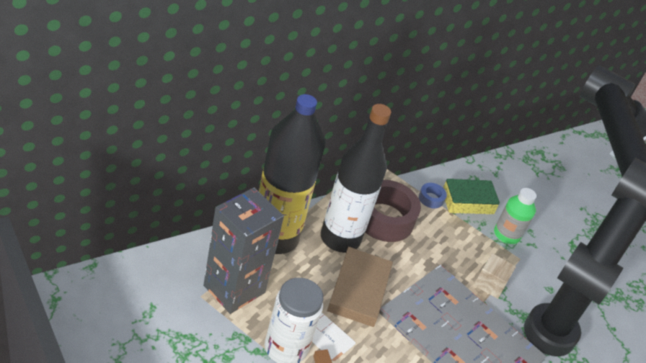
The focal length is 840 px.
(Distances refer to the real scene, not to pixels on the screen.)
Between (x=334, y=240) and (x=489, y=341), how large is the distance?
0.312 metres

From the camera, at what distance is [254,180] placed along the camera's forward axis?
6.622ft

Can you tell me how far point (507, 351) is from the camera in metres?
1.398

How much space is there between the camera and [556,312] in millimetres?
1382

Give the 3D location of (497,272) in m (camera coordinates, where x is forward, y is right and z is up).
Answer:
(1.465, 0.302, -0.158)

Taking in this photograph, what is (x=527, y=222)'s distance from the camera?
154.9 cm

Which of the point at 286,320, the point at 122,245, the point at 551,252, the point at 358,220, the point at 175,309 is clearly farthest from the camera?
the point at 122,245

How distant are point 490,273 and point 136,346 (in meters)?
0.607

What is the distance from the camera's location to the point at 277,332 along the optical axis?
1.255 metres

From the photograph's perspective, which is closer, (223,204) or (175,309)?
(223,204)

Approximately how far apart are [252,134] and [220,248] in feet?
2.107

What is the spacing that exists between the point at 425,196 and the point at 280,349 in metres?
0.475

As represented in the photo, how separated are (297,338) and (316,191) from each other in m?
0.954

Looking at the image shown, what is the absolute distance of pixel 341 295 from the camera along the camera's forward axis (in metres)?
1.392

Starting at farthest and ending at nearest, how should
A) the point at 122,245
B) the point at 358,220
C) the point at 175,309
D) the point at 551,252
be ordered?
the point at 122,245, the point at 551,252, the point at 358,220, the point at 175,309

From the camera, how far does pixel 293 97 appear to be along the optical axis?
187.6 cm

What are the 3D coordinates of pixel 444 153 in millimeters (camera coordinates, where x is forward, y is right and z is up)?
(2363, 340, 78)

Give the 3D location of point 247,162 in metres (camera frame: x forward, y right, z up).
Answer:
(1.956, -0.175, 0.044)

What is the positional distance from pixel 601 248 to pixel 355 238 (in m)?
0.409

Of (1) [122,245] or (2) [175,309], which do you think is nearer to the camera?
(2) [175,309]

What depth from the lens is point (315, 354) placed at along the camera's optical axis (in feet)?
4.312

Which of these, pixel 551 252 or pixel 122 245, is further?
pixel 122 245

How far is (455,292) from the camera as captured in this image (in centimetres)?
146.4
